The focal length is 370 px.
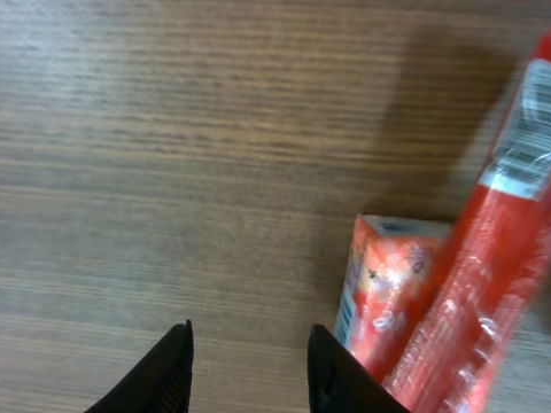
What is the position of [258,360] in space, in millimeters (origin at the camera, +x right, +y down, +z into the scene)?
(-8, 70, 169)

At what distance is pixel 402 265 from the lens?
120 millimetres

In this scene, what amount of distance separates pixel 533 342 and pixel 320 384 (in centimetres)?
12.9

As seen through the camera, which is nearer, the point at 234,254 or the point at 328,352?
the point at 328,352

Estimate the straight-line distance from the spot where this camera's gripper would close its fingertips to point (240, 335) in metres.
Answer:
0.07

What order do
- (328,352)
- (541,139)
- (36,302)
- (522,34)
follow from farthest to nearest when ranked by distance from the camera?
(36,302) > (522,34) > (541,139) > (328,352)

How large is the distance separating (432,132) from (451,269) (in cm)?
5.0

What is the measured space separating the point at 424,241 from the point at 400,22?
0.235ft

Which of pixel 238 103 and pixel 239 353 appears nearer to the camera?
pixel 238 103

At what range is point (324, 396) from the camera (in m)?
0.08

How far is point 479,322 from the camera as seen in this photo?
0.11 m

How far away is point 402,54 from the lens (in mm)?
126

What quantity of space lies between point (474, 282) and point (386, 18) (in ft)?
0.28

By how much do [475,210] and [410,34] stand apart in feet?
0.20

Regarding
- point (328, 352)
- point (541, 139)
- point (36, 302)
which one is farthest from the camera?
point (36, 302)

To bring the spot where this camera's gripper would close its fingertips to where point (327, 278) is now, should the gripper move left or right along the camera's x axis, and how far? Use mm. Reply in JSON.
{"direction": "right", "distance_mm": 28}

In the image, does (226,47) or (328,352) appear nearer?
(328,352)

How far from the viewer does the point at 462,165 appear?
138 millimetres

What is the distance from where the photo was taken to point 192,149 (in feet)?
0.45

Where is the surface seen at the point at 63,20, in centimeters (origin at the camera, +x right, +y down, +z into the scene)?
(-7.4, -6.5, 12.4)

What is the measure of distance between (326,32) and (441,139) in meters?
0.06

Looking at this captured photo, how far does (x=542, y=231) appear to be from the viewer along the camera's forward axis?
0.345 feet

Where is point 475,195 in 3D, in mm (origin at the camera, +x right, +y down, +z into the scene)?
(56, -3, 107)

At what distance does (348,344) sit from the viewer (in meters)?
0.14

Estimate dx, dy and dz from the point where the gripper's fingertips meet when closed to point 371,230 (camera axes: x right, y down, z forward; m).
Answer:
(0.039, -0.027, 0.034)

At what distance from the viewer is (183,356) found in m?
0.08

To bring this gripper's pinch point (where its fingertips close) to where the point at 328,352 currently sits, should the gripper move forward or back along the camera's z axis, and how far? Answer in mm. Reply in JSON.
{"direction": "back", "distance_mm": 18}
